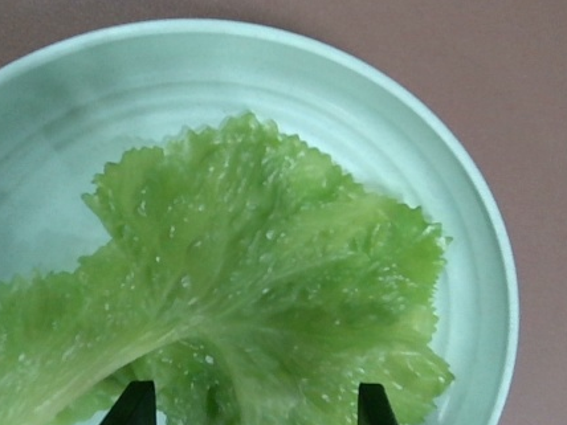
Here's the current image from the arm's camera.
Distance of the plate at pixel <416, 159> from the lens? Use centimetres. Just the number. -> 15.9
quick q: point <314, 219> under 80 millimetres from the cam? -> No
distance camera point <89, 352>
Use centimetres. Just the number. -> 14.5
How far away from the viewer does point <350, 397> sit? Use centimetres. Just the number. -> 15.7
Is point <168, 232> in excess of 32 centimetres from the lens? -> No
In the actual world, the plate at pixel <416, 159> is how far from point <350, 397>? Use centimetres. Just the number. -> 7.7
